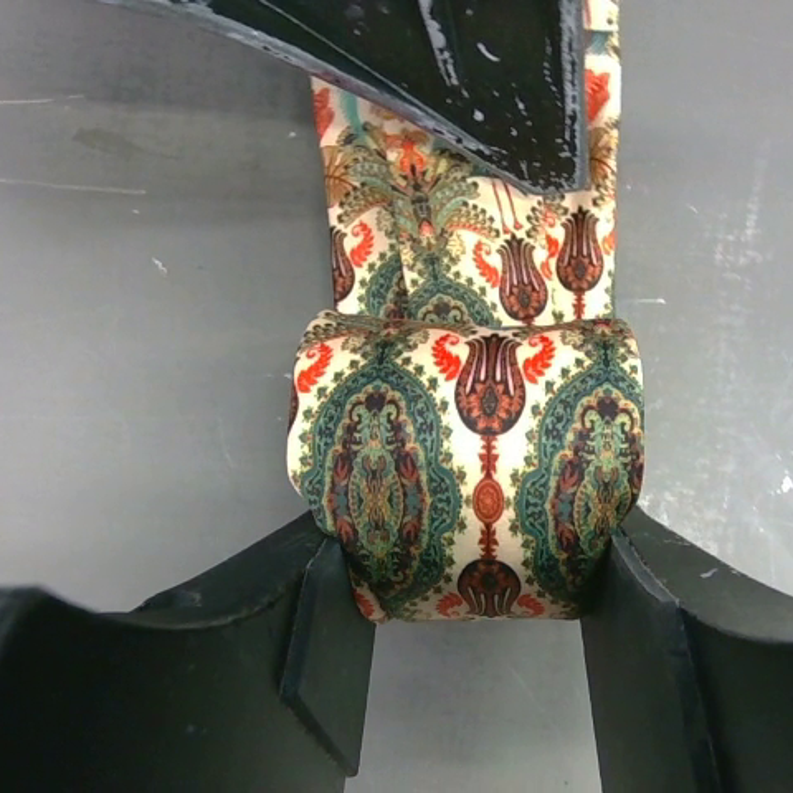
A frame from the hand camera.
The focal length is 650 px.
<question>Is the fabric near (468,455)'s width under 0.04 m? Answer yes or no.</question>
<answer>No.</answer>
